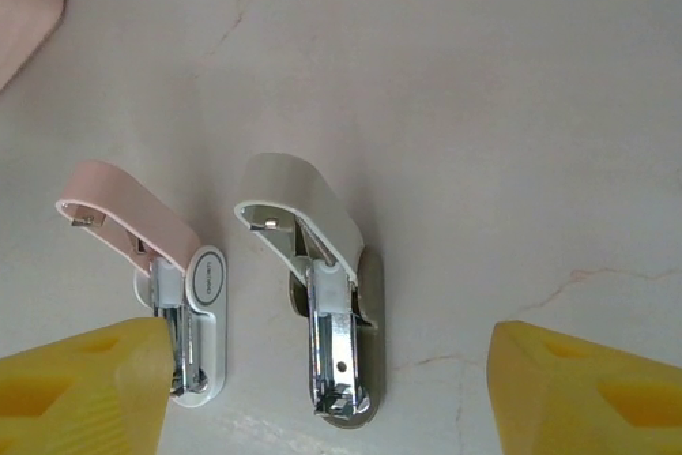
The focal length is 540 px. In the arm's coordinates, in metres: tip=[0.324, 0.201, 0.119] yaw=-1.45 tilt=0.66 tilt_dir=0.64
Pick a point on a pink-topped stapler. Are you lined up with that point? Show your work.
Pink-topped stapler: at (181, 277)
Where the gripper would land if lowered vertically: (434, 275)
Gap right in the image ≈ -0.093 m
Gap up in the image ≈ -0.003 m
Image right, in the arm's axes = (cos(yaw), sin(yaw)) = (cos(-1.45), sin(-1.45)) = (0.121, -0.993)
Image up, in the arm's axes = (-sin(yaw), cos(yaw)) = (0.993, 0.121)
Move = gap right × image right + gap up × image up = -0.093 × (0.121, -0.993) + (-0.003) × (0.993, 0.121) = (-0.014, 0.092) m
Goal = tip + move = (0.324, 0.201) + (-0.014, 0.092) = (0.310, 0.293) m
Distance to move = √((-0.014)² + 0.092²) = 0.093 m
Lined up (within 0.02 m)? 0.093 ≥ 0.02, so no
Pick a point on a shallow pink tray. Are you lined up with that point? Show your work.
Shallow pink tray: at (0, 11)
Where the gripper would land if lowered vertically: (434, 275)
Gap right in the image ≈ -0.190 m
Gap up in the image ≈ 0.112 m
Image right, in the arm's axes = (cos(yaw), sin(yaw)) = (cos(-1.45), sin(-1.45)) = (0.121, -0.993)
Image up, in the arm's axes = (-sin(yaw), cos(yaw)) = (0.993, 0.121)
Move = gap right × image right + gap up × image up = -0.190 × (0.121, -0.993) + 0.112 × (0.993, 0.121) = (0.088, 0.202) m
Goal = tip + move = (0.324, 0.201) + (0.088, 0.202) = (0.412, 0.403) m
Distance to move = √(0.088² + 0.202²) = 0.220 m
Lined up (within 0.02 m)? 0.220 ≥ 0.02, so no
